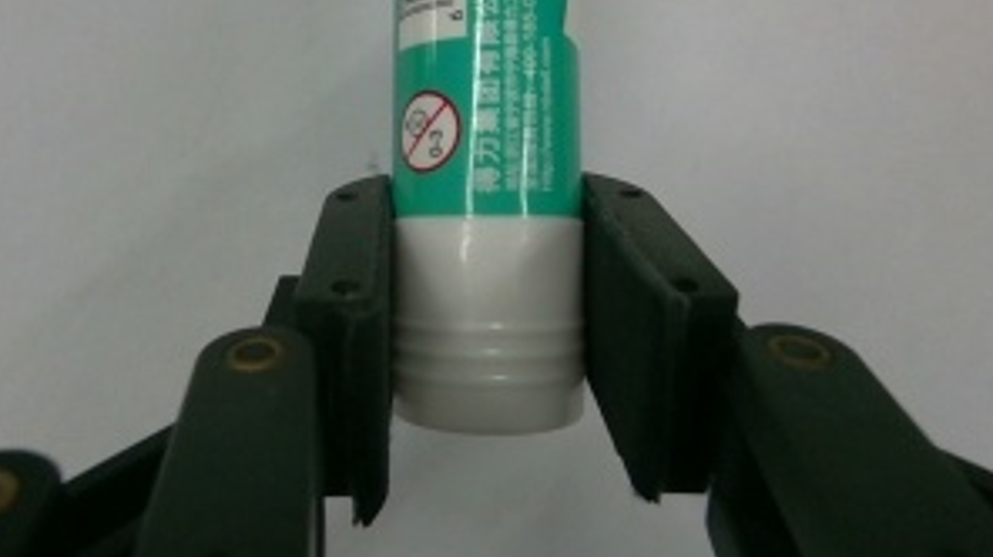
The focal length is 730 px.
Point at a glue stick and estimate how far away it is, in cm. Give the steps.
Location: (484, 58)
Edge pixels: (397, 107), (575, 107)
Size in the image = 575 − 397 = 178 px
Physical size ≈ 1.9 cm
Distance from the camera = focal length × physical size / size in the image = 730 × 1.9 / 178 = 7.8 cm
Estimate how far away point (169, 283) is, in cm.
13.9
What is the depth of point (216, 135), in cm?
14.6
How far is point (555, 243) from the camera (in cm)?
7.6
